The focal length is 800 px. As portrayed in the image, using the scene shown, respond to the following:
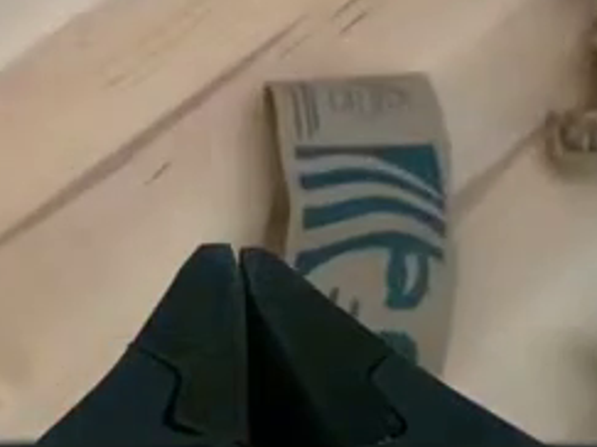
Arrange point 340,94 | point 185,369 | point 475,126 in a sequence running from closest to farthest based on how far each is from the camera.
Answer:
point 185,369 → point 340,94 → point 475,126

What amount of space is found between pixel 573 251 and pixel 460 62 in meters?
0.082

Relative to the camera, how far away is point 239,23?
27.7 centimetres

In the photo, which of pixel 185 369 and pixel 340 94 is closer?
pixel 185 369

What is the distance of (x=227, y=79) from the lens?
275 millimetres

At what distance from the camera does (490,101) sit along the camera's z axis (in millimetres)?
307

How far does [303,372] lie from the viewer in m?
0.074

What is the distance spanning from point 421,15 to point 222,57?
0.078 metres

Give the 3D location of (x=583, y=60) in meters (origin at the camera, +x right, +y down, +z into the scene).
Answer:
(0.108, -0.064, 0.321)

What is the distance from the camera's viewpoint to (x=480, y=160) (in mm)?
305

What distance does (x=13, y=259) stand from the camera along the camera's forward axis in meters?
0.251

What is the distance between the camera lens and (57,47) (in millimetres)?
256

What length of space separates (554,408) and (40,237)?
19.5 centimetres

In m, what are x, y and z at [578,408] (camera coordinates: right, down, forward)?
(0.100, 0.067, 0.317)

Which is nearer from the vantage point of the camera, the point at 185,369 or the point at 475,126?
the point at 185,369

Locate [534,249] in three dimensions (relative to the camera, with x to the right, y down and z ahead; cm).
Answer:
(8.5, 0.8, 31.2)

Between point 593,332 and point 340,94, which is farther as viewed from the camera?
point 593,332

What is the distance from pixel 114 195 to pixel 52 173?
0.071 ft

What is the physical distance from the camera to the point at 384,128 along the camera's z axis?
271mm

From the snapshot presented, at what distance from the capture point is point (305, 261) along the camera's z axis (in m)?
0.259

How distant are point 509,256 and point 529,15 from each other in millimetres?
92

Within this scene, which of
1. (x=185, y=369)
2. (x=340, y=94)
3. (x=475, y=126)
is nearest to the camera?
(x=185, y=369)

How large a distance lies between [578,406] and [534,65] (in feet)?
0.418
